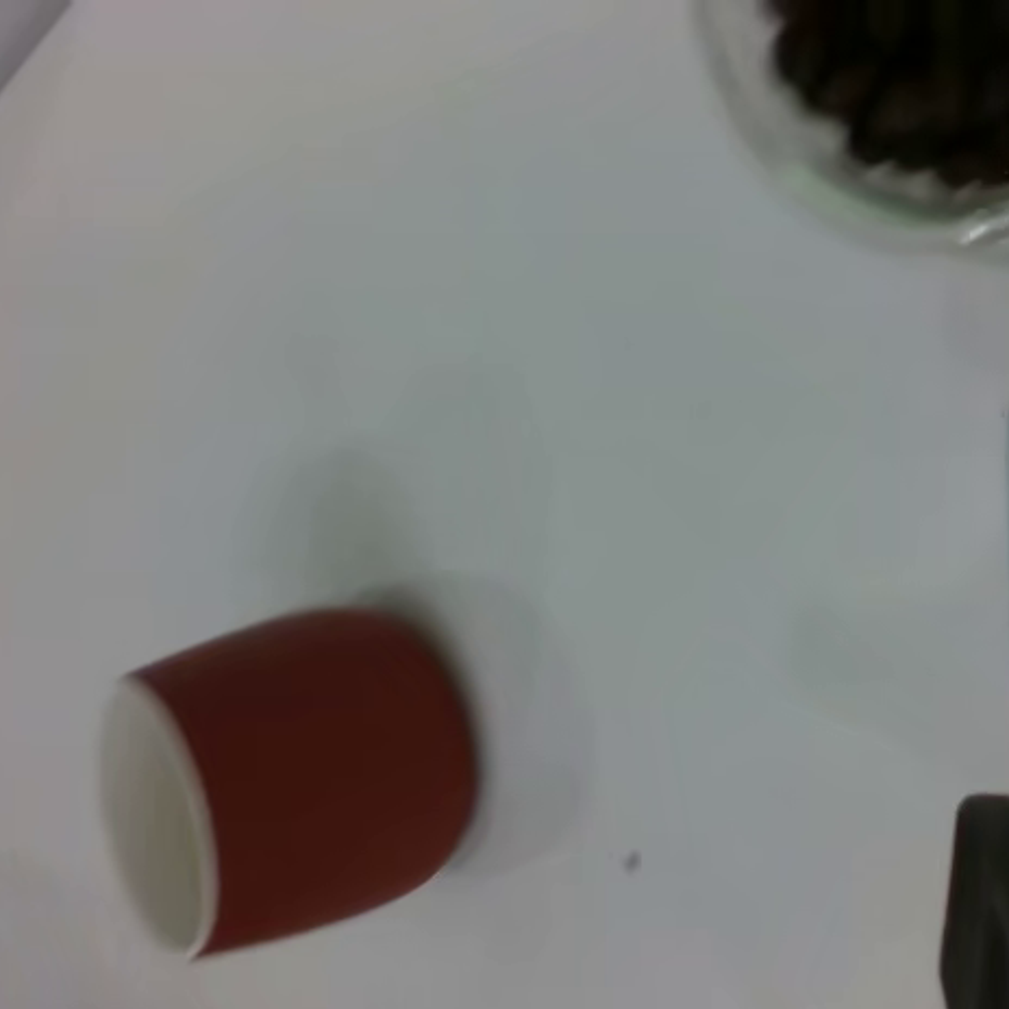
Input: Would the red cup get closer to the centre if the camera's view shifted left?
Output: yes
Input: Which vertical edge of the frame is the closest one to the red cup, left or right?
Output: left
